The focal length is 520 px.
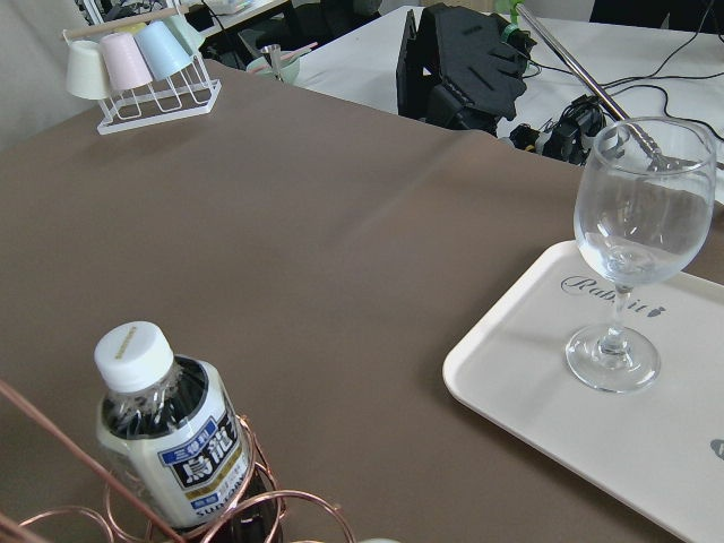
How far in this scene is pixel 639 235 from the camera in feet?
0.995

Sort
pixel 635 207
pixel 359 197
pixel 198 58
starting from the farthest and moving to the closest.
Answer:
pixel 198 58
pixel 359 197
pixel 635 207

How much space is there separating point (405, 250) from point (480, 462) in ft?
0.839

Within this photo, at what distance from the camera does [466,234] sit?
578 mm

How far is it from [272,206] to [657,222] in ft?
1.637

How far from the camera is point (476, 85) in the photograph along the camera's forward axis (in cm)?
80.0

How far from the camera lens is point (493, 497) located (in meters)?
0.363

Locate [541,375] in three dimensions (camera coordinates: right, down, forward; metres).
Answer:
(0.145, 0.086, 0.428)

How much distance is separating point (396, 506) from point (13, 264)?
0.639 meters

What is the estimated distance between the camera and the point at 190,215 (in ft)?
2.372

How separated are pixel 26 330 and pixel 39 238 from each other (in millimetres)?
211

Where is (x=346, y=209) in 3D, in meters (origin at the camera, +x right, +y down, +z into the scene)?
(-0.021, -0.076, 0.660)

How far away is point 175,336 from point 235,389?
112 millimetres

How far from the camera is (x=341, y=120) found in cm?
85.0

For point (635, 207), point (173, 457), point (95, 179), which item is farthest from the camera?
point (95, 179)

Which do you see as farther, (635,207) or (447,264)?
(447,264)

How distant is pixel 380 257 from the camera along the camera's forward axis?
0.578 metres

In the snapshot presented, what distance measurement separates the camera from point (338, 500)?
15.11 inches

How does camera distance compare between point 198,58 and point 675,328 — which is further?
point 198,58

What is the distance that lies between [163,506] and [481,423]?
0.236 metres

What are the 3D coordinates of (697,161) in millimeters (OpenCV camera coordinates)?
(193, -63, 302)

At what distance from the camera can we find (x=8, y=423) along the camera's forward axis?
50.5 cm

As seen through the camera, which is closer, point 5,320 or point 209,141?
point 5,320
